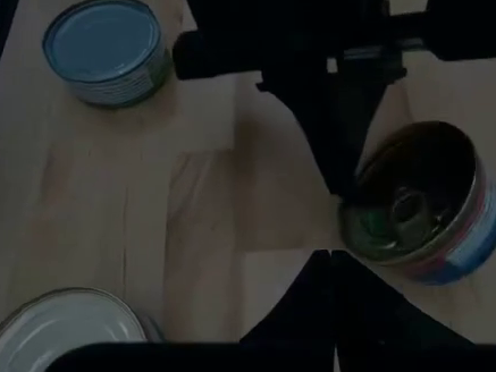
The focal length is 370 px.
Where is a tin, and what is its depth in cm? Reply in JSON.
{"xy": [106, 52], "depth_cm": 26.8}
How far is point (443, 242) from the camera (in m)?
0.18
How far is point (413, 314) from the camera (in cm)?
6.6
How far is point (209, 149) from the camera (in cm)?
27.1
